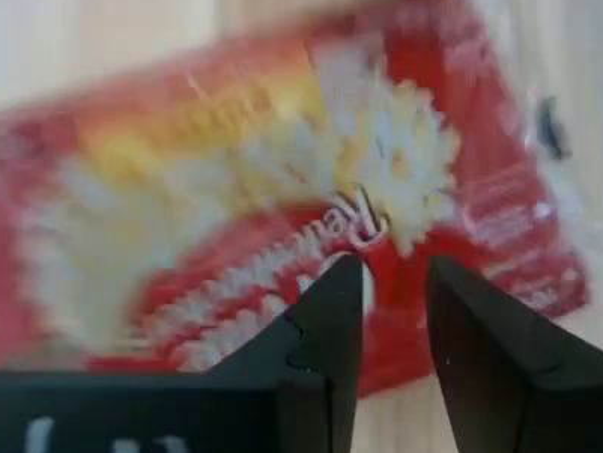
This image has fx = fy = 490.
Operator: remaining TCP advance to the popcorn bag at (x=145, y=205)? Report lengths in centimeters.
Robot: 3.0cm
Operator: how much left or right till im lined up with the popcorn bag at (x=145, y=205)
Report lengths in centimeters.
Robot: 6.7cm to the left
